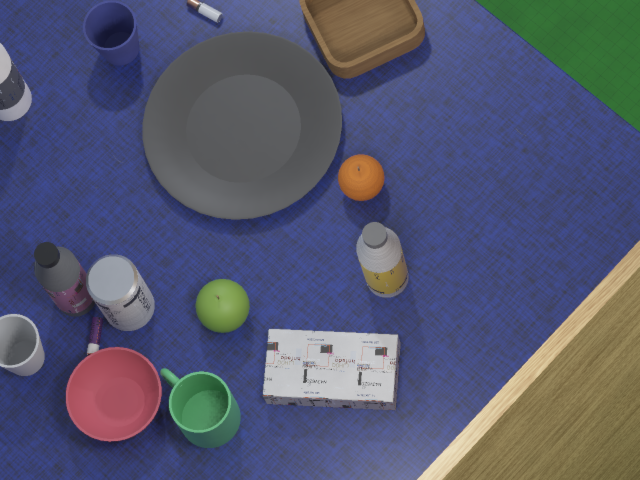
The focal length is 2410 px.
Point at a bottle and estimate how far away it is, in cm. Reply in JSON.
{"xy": [62, 279], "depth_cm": 298.2}
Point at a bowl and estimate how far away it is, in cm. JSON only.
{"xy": [113, 394], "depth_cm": 306.1}
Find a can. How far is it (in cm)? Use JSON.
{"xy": [120, 292], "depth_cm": 297.8}
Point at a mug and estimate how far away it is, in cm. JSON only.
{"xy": [203, 408], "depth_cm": 304.0}
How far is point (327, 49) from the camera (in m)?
3.145
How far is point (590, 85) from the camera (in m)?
3.900
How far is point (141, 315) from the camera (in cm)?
305.3
